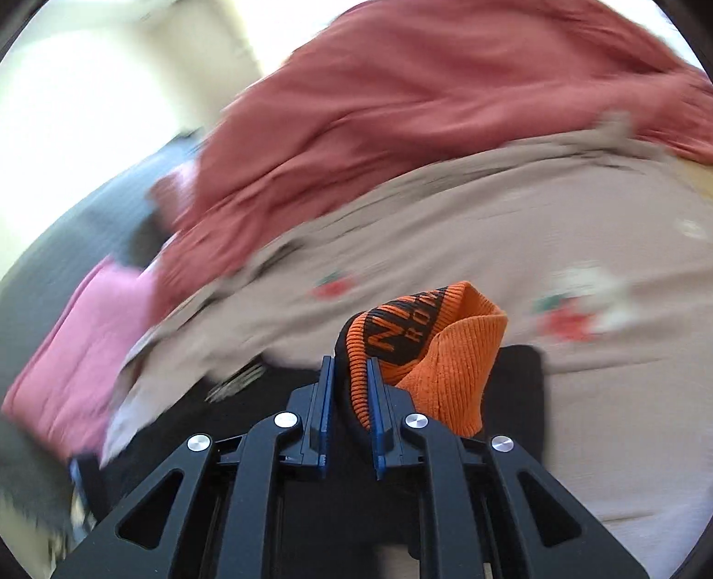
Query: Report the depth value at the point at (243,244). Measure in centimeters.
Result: around 54.1cm
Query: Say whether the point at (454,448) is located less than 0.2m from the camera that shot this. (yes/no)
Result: yes
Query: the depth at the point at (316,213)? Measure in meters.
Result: around 0.538m
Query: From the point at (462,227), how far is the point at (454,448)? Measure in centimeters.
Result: around 31.9cm
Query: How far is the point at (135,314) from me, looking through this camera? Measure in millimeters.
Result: around 648mm
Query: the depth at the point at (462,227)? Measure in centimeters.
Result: around 33.6cm
